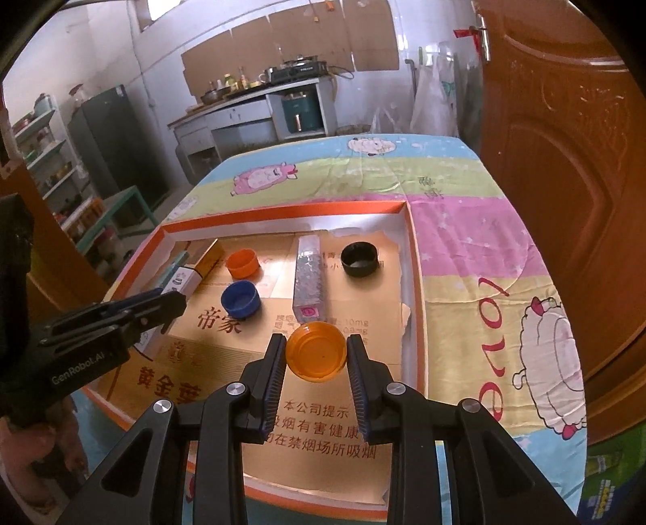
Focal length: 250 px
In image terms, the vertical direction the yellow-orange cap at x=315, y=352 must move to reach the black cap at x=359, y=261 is up.
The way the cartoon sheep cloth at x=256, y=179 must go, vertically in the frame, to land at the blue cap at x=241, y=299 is down.
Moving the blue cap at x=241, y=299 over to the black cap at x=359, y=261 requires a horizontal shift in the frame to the right.
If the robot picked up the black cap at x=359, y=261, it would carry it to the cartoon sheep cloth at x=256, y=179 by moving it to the left in the frame.
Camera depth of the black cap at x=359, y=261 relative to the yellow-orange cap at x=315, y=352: farther.
